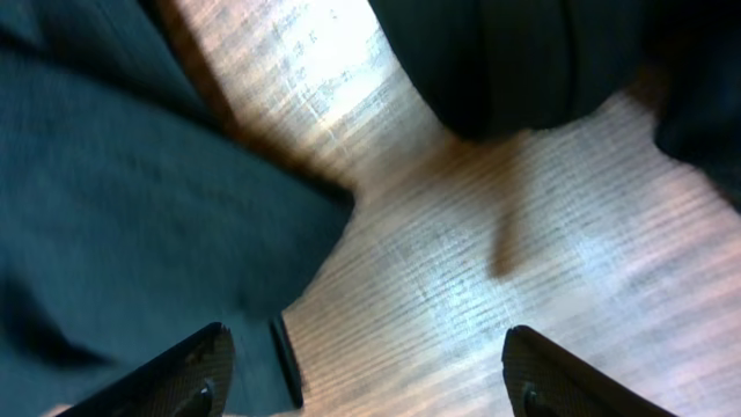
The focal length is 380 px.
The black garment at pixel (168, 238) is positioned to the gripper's left.
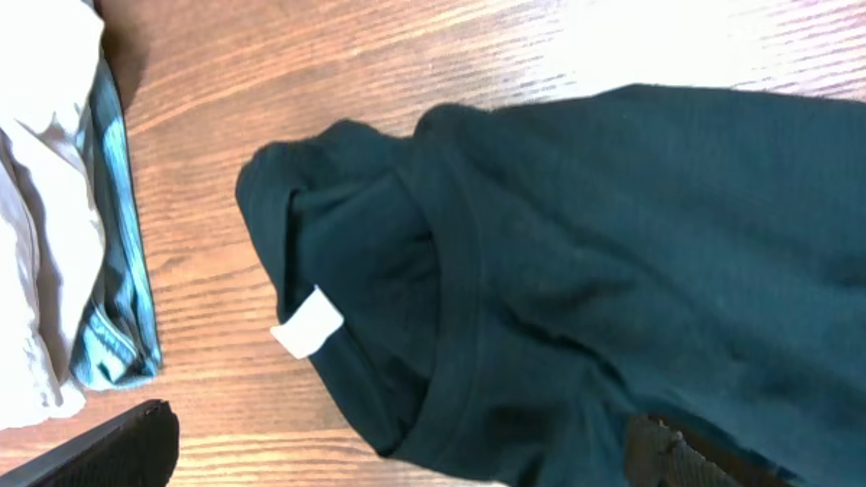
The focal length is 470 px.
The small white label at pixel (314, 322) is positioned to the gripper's left.
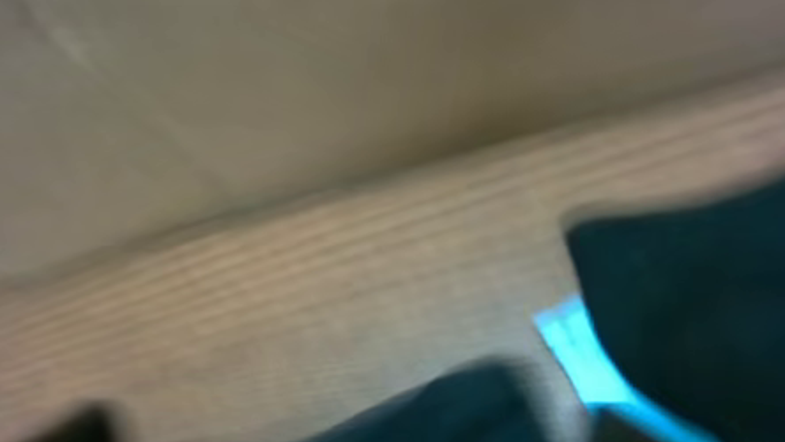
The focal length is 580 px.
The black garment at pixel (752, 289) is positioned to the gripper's right.
